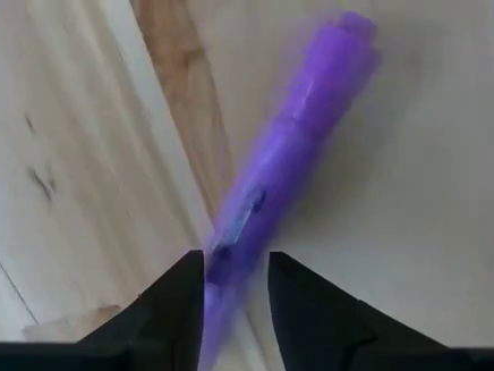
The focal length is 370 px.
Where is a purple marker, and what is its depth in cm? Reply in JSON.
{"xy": [284, 159], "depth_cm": 10.3}
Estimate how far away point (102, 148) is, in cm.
11.8
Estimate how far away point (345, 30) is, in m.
0.10
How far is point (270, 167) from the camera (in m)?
0.10
